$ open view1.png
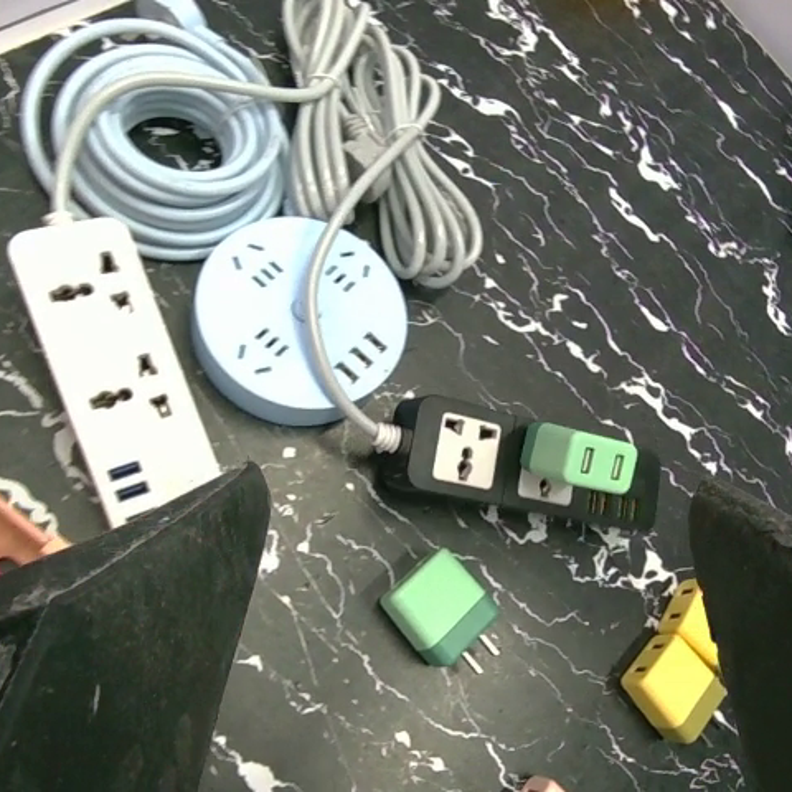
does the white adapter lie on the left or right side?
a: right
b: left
b
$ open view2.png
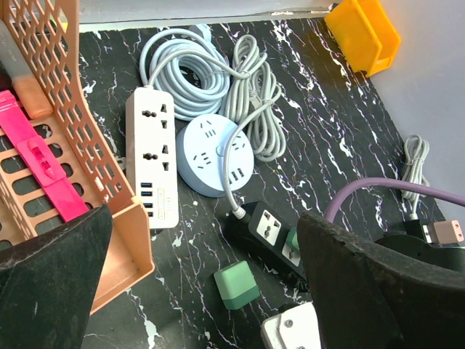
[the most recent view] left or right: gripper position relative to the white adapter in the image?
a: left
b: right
b
